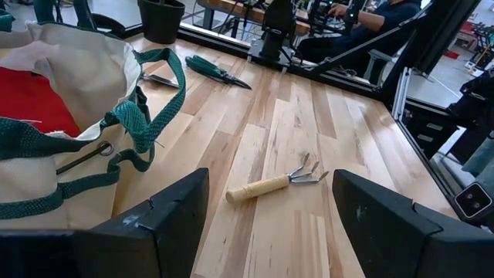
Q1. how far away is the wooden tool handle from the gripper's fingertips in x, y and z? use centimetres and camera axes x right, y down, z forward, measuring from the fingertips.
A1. (0.4, 4.0, 20.5)

